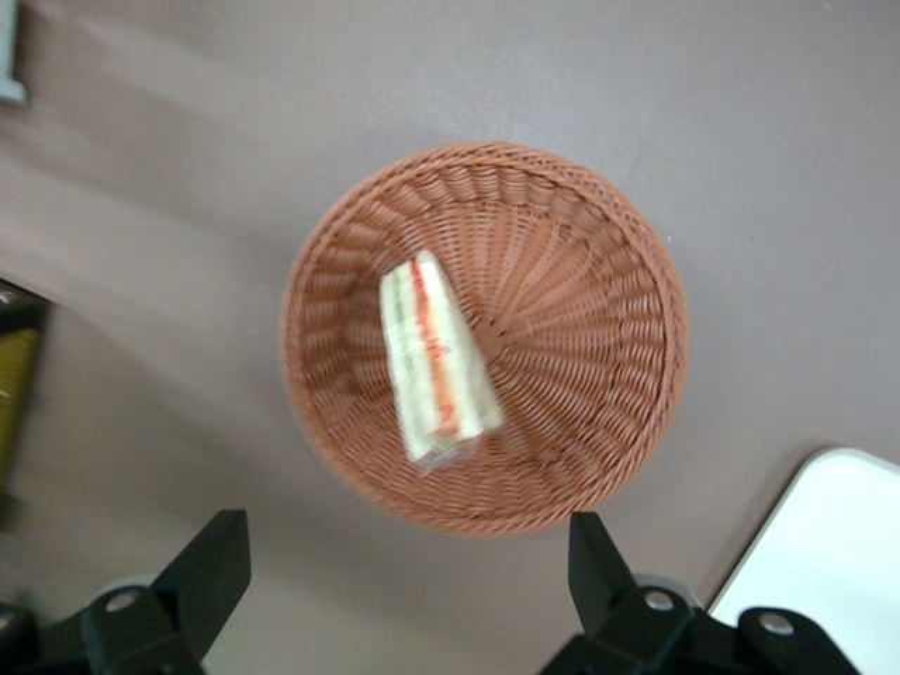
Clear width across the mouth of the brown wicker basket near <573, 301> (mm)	273
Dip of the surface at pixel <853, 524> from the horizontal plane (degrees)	0
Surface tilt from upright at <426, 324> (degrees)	44
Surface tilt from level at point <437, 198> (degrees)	61
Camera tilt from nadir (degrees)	14
